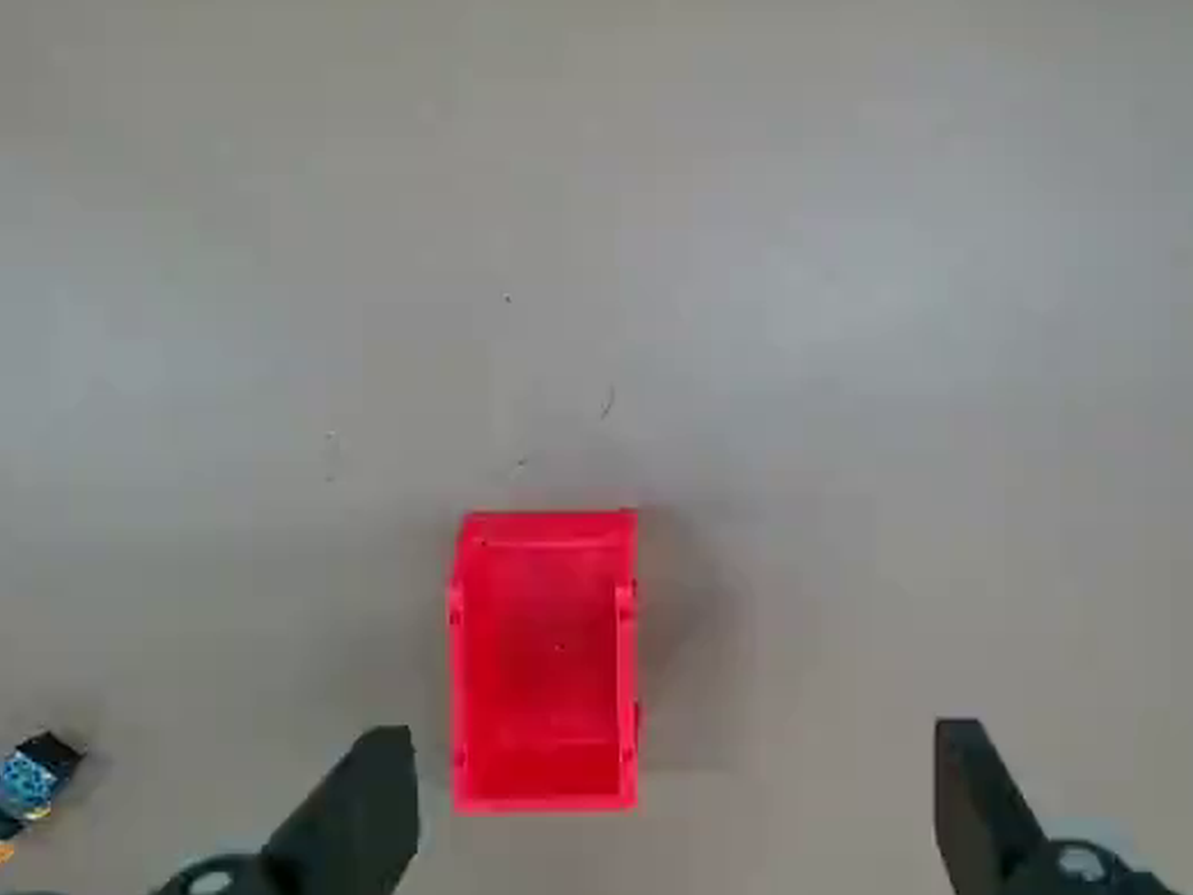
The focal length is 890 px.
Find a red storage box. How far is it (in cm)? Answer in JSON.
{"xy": [542, 590], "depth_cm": 60.5}
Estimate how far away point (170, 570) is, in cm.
60.5
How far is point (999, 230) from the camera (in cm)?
60.2
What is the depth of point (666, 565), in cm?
61.2
